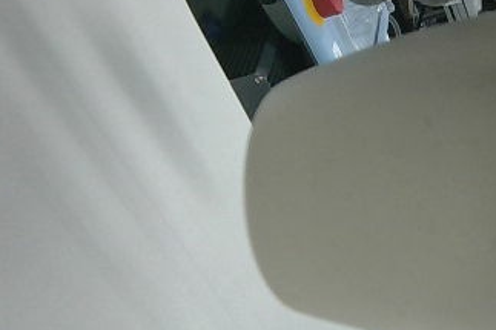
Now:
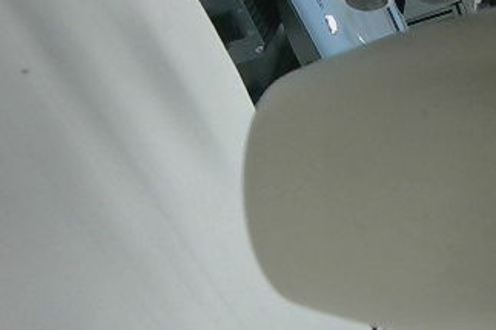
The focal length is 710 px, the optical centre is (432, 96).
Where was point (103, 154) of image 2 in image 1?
[7, 27]
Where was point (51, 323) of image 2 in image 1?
out of view
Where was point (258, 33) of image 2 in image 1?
out of view
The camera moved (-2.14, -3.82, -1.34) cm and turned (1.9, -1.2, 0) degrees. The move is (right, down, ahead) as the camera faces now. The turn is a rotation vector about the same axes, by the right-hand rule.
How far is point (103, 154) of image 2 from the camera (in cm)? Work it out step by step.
In image 1: (7, 27)
Lens distortion: small
With the camera's turn undone = (7, 27) rotated by (-1.9, 1.2, 0) degrees = (28, 51)
Shift in y = 51 − 154 = -103 px
Pixels from centre = 51 − 96 = -45 px
Depth = (focal length × move down − pixels from centre × move ahead) ÷ shift = (710 × (-3.82) − (-45) × (-1.34)) ÷ (-103) = (-2712.2 − 60.3) ÷ (-103) = -2772.5 ÷ (-103) = 26.9 cm
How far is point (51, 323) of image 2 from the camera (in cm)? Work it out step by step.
In image 1: out of view, so can't triangulate
Depth by eye ≈ 22.6 cm
